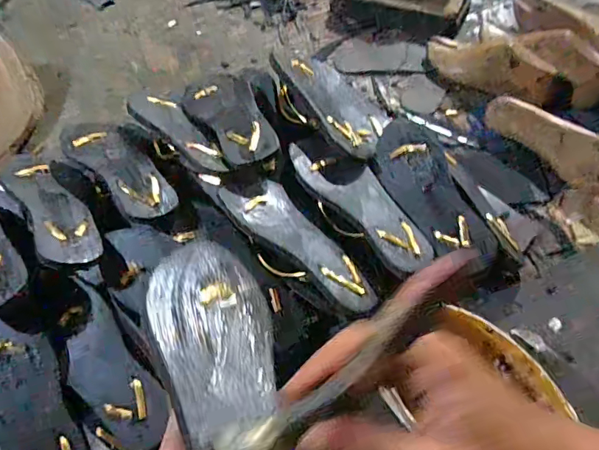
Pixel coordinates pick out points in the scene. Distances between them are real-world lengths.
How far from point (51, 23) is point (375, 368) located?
1.014m

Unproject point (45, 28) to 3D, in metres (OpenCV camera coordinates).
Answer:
(-0.501, -0.387, 0.949)

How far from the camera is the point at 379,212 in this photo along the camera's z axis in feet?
2.033

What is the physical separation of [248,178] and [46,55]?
0.576 meters

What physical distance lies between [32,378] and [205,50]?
25.27 inches

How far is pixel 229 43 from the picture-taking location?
92.1cm

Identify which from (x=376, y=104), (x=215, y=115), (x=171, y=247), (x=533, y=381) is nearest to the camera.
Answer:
(x=533, y=381)

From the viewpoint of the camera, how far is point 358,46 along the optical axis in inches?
35.34

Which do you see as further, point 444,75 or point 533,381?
point 444,75

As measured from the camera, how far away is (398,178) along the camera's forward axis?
64.2 centimetres

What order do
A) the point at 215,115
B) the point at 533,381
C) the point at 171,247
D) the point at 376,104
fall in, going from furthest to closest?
the point at 376,104
the point at 215,115
the point at 171,247
the point at 533,381

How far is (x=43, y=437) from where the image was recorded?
1.737ft

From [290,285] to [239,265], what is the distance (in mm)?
69

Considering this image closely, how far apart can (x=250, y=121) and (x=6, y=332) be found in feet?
1.258

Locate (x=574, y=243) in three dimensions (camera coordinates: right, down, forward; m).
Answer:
(0.374, 0.026, 0.655)

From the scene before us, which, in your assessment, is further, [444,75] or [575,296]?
[444,75]

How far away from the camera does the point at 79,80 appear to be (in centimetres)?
88.8

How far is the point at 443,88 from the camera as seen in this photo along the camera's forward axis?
2.671ft

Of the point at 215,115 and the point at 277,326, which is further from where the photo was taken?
the point at 215,115

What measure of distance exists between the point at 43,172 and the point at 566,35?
31.39 inches

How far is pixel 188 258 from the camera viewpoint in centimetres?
59.9

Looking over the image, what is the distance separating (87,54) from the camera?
0.921 metres

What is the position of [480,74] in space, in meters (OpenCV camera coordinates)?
(0.289, -0.241, 0.771)
